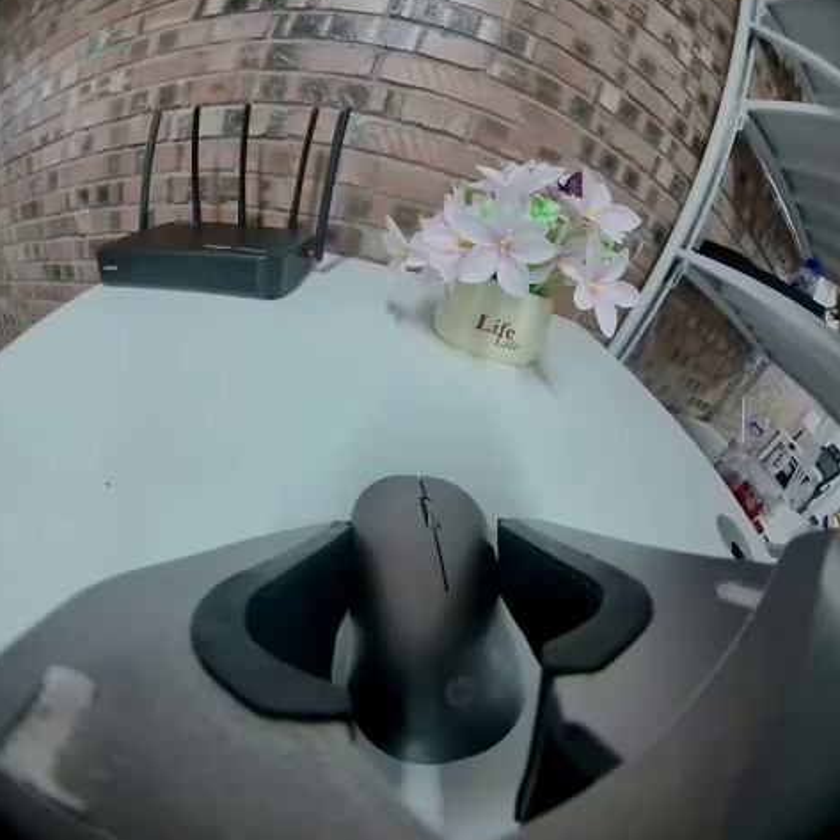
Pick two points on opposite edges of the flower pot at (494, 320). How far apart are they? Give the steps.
True size ≈ 12.0 cm
Edge pixels: (437, 303), (545, 337)
Size in the image = √((545 - 437)² + (337 - 303)²) = 113 px
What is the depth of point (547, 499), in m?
0.153
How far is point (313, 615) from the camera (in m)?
0.076
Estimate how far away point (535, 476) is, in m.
0.166
